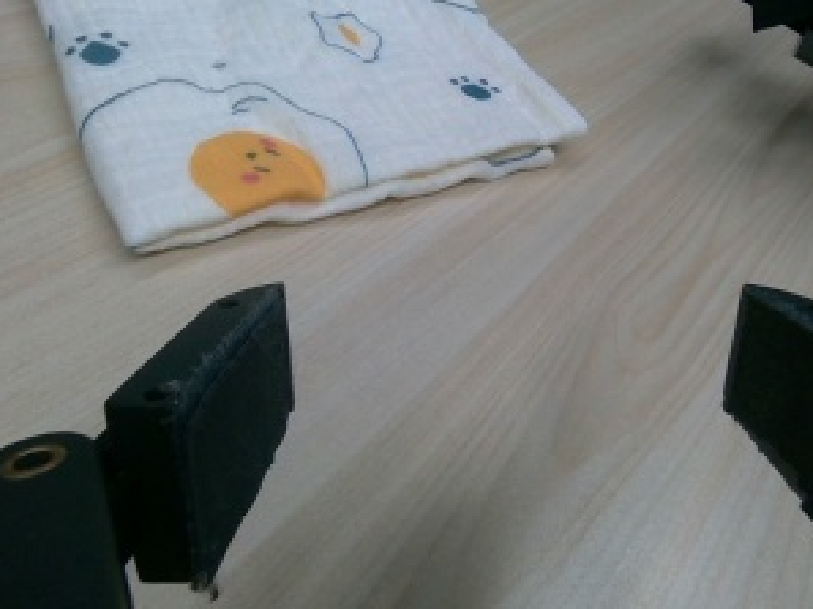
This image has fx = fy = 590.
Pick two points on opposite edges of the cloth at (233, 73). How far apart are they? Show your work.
Real size ≈ 15.3 cm
Edges: (68, 108), (487, 20)
Size in the image = √((487 - 68)² + (108 - 20)²) = 428 px
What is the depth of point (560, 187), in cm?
21.1
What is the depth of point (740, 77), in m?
0.30
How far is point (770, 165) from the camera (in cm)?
25.9
